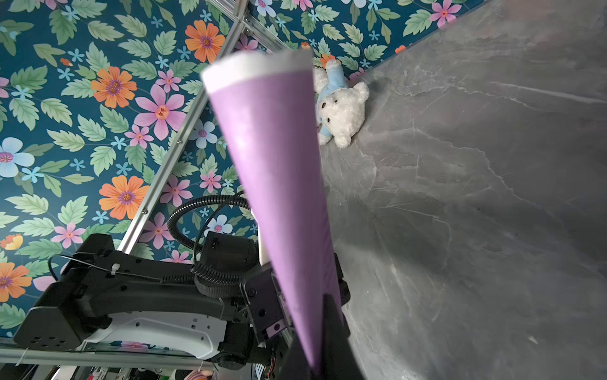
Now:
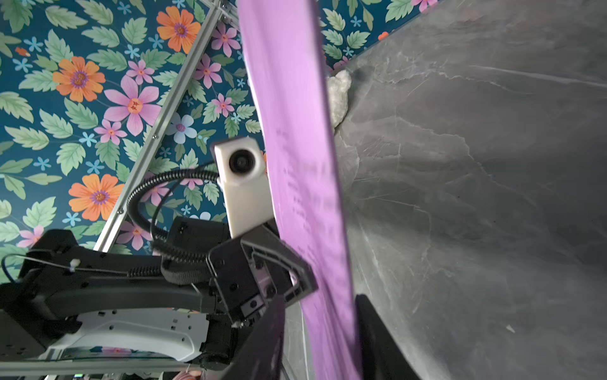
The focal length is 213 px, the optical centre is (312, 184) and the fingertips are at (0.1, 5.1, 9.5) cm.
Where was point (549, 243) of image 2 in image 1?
[572, 257]
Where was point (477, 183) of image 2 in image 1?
[498, 196]
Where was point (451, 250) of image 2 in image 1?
[472, 260]
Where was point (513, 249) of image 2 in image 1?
[536, 262]
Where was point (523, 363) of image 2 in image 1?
[546, 374]
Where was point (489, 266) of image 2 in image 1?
[511, 278]
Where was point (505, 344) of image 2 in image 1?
[528, 354]
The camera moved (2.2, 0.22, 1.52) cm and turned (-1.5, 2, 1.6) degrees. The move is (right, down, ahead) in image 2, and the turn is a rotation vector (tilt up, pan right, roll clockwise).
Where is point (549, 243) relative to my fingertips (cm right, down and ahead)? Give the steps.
Match in image 1: (572, 257)
Lens distortion: small
With the camera's turn undone = (572, 257) rotated by (1.5, -2, -1.6) degrees = (554, 241)
Shift in x = 554 - 549 = 5 px, too small to triangulate
Depth by eye ~ 18.8 cm
Right of the camera ~ 21.1 cm
Down from the camera ~ 4.9 cm
From the fingertips = (right, down, depth) - fingertips = (21.1, 4.9, 18.8) - (0.1, 5.1, 9.5) = (21.0, -0.2, 9.3) cm
If I closed now, would that point be between the fingertips? no
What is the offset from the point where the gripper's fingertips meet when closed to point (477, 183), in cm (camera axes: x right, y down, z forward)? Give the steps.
Match in image 1: (498, 196)
Lens distortion: small
With the camera's turn undone = (498, 196) rotated by (1.5, -2, -1.6) degrees = (485, 185)
Shift in x = 485 - 477 = 8 px, too small to triangulate
Depth by eye ~ 25.1 cm
Right of the camera = (x - centre x) * depth / focal length = (477 - 312) * 25.1 / 213 = 19.4 cm
Down from the camera = (y - centre y) * depth / focal length = (183 - 184) * 25.1 / 213 = -0.1 cm
From the fingertips = (right, down, depth) - fingertips = (19.4, -0.1, 25.1) - (0.1, 5.1, 9.5) = (19.3, -5.2, 15.6) cm
If I closed now, would that point be between the fingertips? no
